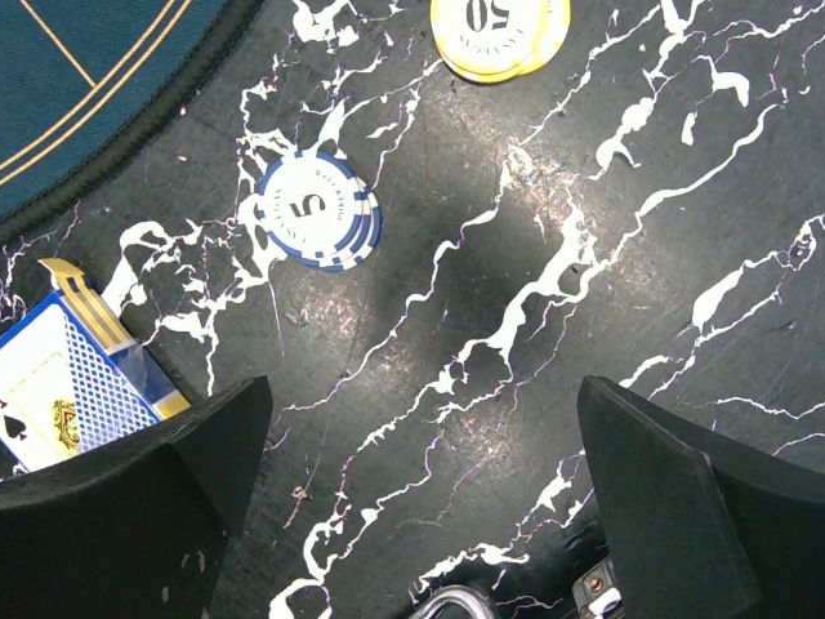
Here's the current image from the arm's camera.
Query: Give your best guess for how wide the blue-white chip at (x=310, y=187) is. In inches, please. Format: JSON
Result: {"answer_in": 1.5}
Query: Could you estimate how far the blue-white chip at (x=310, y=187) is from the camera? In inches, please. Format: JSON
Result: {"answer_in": 8.2}
